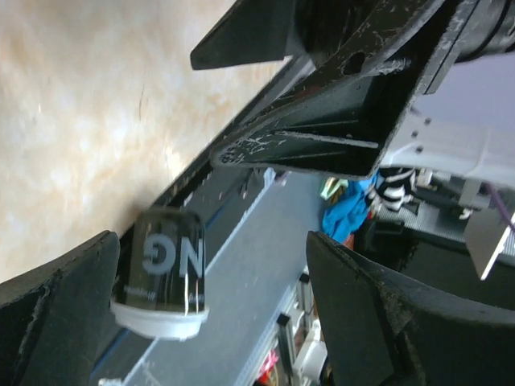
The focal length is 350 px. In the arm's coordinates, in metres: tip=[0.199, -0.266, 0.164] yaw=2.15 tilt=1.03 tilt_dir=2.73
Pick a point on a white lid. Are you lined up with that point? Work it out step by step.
White lid: at (156, 325)
Spot straight below the gripper: (25, 172)
Error right in the image ≈ 0.048 m
Error up in the image ≈ -0.131 m
Image right, in the arm's axes = (cos(yaw), sin(yaw)) = (cos(2.15), sin(2.15)) = (-0.547, 0.837)
Image up, in the arm's axes = (-sin(yaw), cos(yaw)) = (-0.837, -0.547)
Move = error right × image right + error up × image up = 0.048 × (-0.547, 0.837) + (-0.131) × (-0.837, -0.547) = (0.083, 0.112) m
Target = tip + move = (0.199, -0.266) + (0.083, 0.112) = (0.282, -0.154) m
Length of the move = √(0.083² + 0.112²) = 0.139 m
Lined up (within 0.02 m)? 0.139 ≥ 0.02, so no
